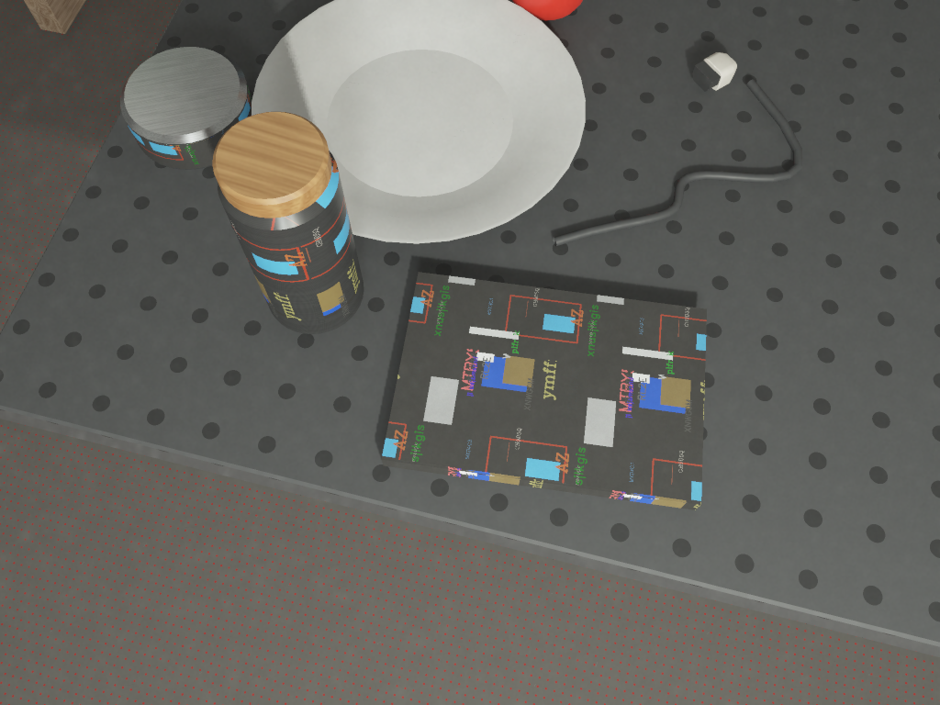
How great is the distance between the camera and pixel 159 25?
1517mm

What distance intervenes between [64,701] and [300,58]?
2.865ft

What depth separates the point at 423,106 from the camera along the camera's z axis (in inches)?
23.47

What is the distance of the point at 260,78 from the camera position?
1.910 feet

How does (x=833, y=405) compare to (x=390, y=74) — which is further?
(x=390, y=74)

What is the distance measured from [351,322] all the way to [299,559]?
67.6 cm

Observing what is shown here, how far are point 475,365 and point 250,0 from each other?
14.11 inches

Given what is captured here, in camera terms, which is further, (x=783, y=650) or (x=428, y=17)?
(x=783, y=650)

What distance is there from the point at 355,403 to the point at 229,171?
16.4 cm

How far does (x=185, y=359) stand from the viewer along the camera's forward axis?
0.517 metres

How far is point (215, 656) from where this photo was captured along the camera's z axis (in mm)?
1064

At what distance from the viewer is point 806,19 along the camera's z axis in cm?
63.9

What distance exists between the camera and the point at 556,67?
0.593 m

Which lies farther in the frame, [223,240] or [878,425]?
[223,240]

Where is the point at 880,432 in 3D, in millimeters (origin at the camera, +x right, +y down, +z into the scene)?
(246, 48, 499)

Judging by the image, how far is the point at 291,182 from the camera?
0.400 m

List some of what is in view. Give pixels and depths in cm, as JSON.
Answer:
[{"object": "jar", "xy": [290, 219], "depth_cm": 41.1}, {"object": "book", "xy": [552, 391], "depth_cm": 49.5}]

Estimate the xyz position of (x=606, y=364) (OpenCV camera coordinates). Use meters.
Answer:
(0.082, 0.007, 0.502)
